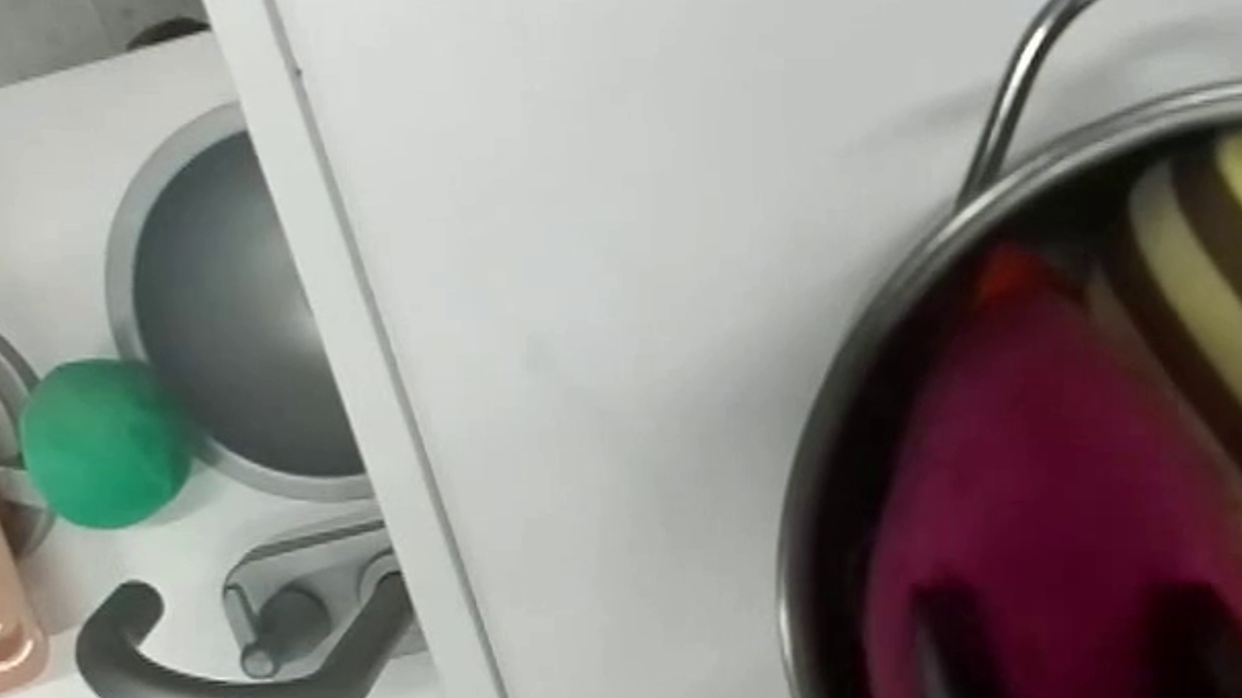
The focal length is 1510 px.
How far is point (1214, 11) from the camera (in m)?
0.221
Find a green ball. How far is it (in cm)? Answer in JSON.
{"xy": [101, 428], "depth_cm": 58.1}
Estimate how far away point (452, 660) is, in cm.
24.8
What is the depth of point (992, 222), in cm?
18.7
